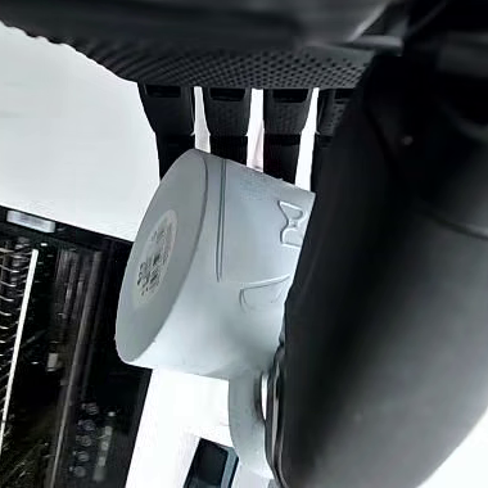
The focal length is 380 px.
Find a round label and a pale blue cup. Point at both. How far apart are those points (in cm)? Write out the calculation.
Round label: at (156, 252), depth ≈ 12.5 cm
Pale blue cup: at (233, 257), depth ≈ 10.8 cm
Offset across the image ≈ 2.6 cm
Depth offset = 12.5 - 10.8 = 1.7 cm
Distance = √(offset across the image² + depth offset²) = √(2.6² + 1.7²) = 3.1 cm
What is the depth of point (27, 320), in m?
0.528
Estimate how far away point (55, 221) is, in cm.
49.5
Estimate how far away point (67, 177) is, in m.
0.480
